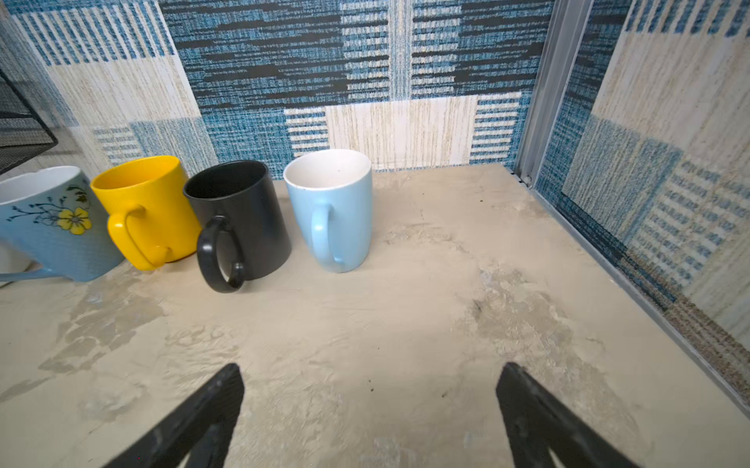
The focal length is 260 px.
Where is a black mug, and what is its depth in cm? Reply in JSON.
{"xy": [243, 239], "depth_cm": 25.8}
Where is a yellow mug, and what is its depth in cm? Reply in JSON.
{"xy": [154, 228], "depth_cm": 28.1}
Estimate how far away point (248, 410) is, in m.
0.192
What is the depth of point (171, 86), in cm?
42.7
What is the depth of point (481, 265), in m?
0.285
